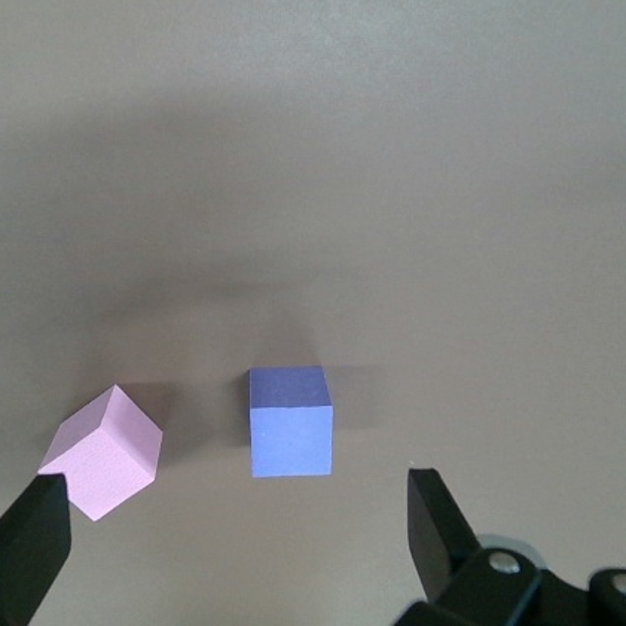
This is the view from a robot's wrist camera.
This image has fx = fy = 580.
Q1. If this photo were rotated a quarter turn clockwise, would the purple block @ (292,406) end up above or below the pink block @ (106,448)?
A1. Below

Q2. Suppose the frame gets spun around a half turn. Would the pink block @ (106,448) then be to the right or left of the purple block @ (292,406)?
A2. Right

